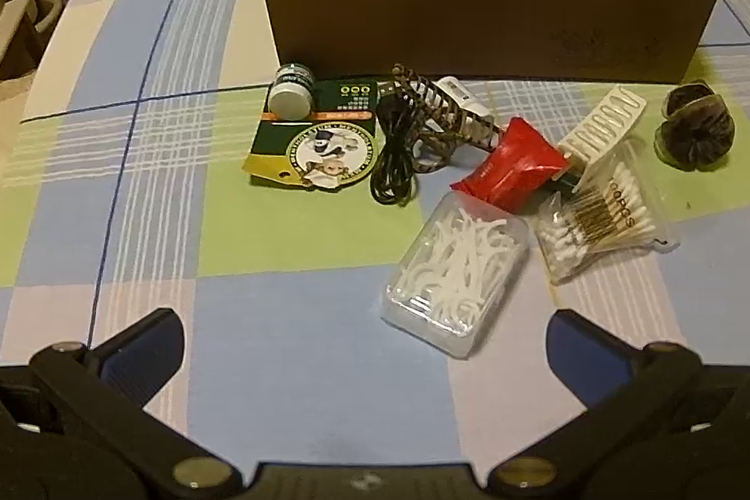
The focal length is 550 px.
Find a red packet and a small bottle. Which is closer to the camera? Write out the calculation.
Red packet: at (515, 161), depth ≈ 32.6 cm
Small bottle: at (292, 91), depth ≈ 39.5 cm
Comparison: 32.6 < 39.5
Answer: red packet
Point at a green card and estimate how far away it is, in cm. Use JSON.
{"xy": [315, 154], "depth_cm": 38.9}
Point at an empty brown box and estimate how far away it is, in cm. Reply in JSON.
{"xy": [482, 20], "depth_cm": 38.0}
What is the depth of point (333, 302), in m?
0.32
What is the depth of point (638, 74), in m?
0.41
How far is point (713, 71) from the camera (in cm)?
41.9
